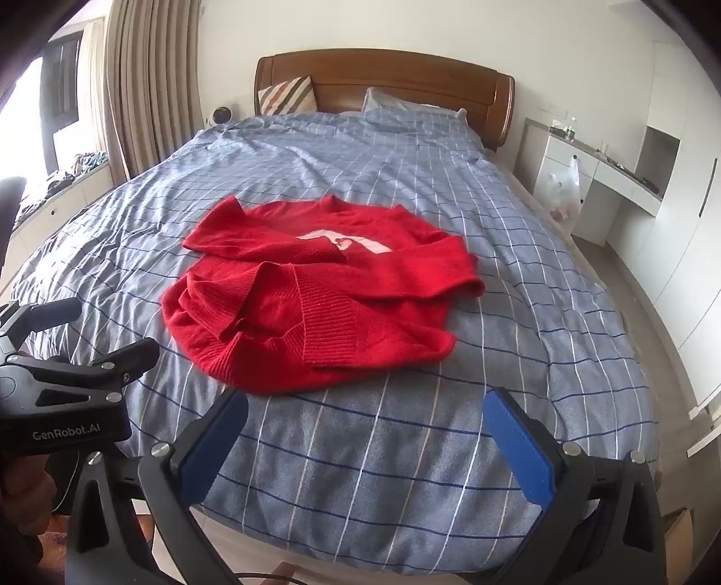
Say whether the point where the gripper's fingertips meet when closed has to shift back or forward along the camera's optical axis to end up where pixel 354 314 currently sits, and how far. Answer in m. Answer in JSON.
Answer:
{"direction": "forward", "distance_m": 0.123}

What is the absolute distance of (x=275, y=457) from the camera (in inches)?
8.51

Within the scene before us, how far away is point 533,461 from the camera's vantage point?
68mm

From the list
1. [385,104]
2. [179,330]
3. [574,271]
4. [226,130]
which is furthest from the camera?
[385,104]

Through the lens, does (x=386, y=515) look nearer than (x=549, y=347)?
Yes

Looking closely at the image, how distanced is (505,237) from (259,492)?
0.547 meters

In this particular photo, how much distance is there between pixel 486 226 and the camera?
0.496 meters

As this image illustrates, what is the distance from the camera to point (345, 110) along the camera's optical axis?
4.899 feet

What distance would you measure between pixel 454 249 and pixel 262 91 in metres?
1.965

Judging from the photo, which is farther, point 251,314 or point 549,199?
point 549,199

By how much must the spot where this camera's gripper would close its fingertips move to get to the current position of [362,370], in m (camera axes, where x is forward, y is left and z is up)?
(0.111, 0.002, -0.017)

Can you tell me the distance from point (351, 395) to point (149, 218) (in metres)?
0.607

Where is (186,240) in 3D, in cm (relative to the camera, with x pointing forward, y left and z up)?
(35.9, 27.7, 10.7)

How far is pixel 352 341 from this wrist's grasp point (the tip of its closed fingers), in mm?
113

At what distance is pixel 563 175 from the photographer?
1.219 m

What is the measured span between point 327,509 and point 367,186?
1.968ft

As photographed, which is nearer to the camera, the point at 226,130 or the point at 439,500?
the point at 439,500

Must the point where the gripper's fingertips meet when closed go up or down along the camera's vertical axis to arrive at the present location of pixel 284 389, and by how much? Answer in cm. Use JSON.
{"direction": "down", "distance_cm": 3.5}

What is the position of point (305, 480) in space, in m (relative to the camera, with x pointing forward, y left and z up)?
(0.209, 0.053, -0.153)

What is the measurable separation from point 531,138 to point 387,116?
1.012 metres

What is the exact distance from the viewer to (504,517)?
0.590 feet

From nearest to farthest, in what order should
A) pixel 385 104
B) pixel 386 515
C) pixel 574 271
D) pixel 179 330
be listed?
pixel 386 515, pixel 179 330, pixel 574 271, pixel 385 104

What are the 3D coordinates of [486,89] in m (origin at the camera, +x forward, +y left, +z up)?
(1.247, -0.797, 1.432)

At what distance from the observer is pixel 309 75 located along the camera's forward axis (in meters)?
1.356

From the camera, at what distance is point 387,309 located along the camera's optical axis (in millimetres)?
300

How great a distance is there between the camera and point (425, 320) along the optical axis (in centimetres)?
29.3

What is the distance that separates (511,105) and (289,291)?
1945 millimetres
